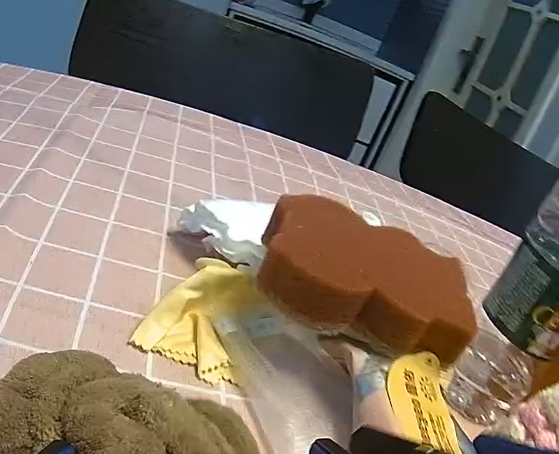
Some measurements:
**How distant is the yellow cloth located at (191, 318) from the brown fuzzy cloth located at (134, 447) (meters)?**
A string stretched from the brown fuzzy cloth located at (134, 447) to the yellow cloth located at (191, 318) would measure 0.142 m.

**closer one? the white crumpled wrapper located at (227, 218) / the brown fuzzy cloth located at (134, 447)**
Measured from the camera, the closer of the white crumpled wrapper located at (227, 218) and the brown fuzzy cloth located at (134, 447) is the brown fuzzy cloth.

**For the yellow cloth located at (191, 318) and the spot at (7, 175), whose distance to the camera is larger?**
Seen from the camera, of the yellow cloth located at (191, 318) and the spot at (7, 175) the further one is the spot at (7, 175).

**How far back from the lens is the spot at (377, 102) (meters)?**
Measured from the camera, the spot at (377, 102) is 2.108 m away.

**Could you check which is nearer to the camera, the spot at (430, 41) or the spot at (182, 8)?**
Of the spot at (430, 41) and the spot at (182, 8), nearest the camera position is the spot at (182, 8).

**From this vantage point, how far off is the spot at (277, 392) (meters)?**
The spot at (277, 392) has a depth from the camera of 0.269 m.

